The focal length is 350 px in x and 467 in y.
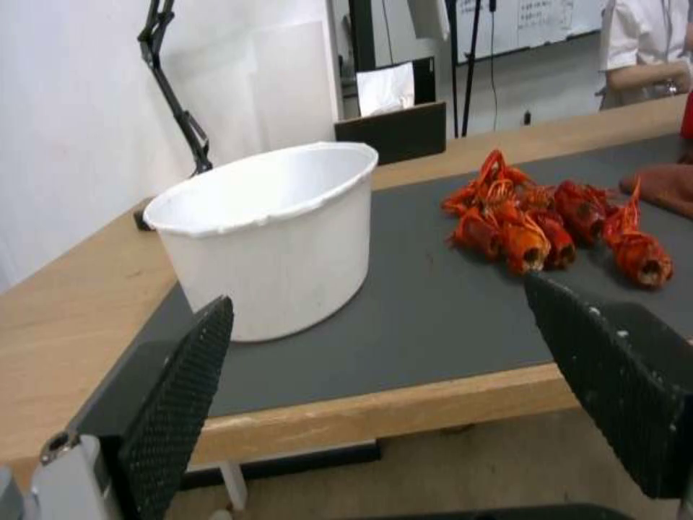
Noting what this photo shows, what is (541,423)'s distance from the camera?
3.850ft

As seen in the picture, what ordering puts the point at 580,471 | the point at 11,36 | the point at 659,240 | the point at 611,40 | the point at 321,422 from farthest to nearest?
the point at 611,40, the point at 580,471, the point at 11,36, the point at 659,240, the point at 321,422

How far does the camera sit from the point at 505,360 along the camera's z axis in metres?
0.256

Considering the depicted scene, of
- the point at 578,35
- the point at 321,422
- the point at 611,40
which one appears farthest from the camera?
the point at 578,35

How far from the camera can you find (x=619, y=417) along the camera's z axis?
117 millimetres

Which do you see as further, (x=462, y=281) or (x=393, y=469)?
(x=393, y=469)

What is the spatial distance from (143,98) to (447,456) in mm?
1127

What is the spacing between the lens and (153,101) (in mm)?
803

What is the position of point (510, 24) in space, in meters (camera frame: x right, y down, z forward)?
(1.247, -1.361, 2.669)

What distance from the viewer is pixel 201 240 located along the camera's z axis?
28.1 centimetres

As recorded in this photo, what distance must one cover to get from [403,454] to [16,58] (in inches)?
49.59

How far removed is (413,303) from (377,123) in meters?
0.484

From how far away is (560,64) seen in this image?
282.1 cm

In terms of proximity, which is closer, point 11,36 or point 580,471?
point 11,36

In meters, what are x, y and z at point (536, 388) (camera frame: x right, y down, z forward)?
(0.130, 0.065, 0.240)

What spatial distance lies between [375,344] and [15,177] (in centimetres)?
101.3

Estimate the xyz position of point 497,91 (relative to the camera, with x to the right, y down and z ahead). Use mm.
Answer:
(1247, -1055, 2895)

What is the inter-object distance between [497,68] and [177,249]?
10.180 feet

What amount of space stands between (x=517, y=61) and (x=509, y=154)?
105.19 inches

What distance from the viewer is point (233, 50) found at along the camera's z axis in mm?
780

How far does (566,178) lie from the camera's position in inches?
19.42

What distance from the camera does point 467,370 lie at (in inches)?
10.06

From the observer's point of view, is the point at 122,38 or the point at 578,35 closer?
the point at 122,38
